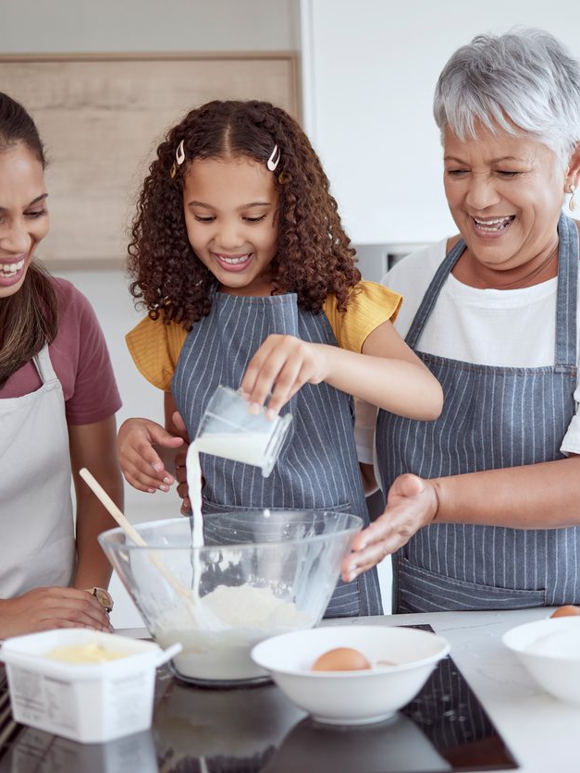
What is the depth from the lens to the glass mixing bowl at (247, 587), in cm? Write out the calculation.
Edges: (99, 539), (362, 526)
Real size across the line of sight ≈ 24.9 cm
Size in pixels = √((362 − 99)² + (539 − 526)²) = 263 px
Focal length ≈ 1030 px
Depth = focal length × real size / size in pixels = 1030 × 24.9 / 263 = 97.5 cm
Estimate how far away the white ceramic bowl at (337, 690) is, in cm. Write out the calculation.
Edges: (251, 653), (449, 652)
Real size across the line of sight ≈ 16.7 cm
Size in pixels = √((449 − 251)² + (653 − 652)²) = 198 px
Depth = focal length × real size / size in pixels = 1030 × 16.7 / 198 = 86.9 cm
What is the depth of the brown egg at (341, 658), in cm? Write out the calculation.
Edges: (312, 664), (371, 664)
Real size across the line of sight ≈ 4.9 cm
Size in pixels = 371 − 312 = 59 px
Depth = focal length × real size / size in pixels = 1030 × 4.9 / 59 = 85.5 cm
